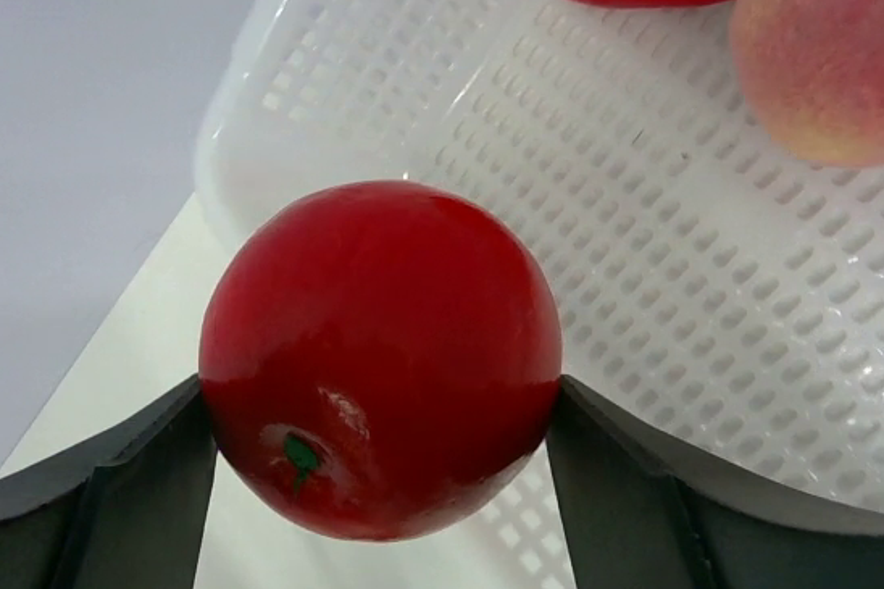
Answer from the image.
(1) Is the red tomato's width under 0.1 metres? (yes/no)
Solution: yes
(2) which one is more distant the red tomato or the peach-coloured fruit
Use a full sentence.
Solution: In terms of distance to the camera, between the red tomato and the peach-coloured fruit the larger belongs to the peach-coloured fruit.
